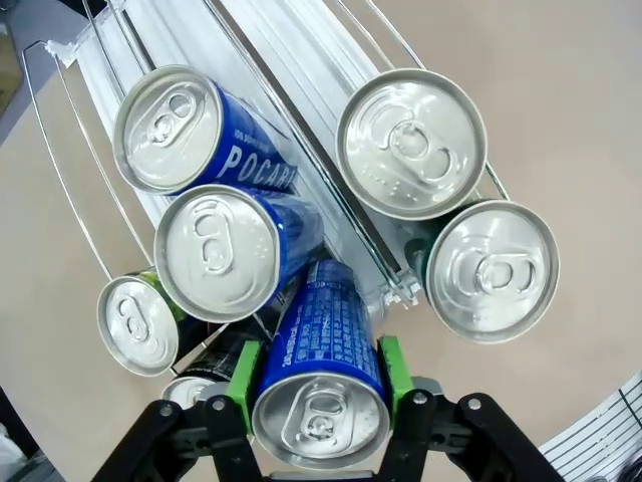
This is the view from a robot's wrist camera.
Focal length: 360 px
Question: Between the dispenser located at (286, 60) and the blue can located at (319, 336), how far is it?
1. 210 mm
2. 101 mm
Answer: 1

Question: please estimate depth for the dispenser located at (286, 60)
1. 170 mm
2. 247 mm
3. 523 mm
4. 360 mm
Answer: 2

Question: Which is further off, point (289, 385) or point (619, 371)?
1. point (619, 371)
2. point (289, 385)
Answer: 1

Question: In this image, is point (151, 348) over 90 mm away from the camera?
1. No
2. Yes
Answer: 2

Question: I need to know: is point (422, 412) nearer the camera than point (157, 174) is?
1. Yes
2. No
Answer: 1

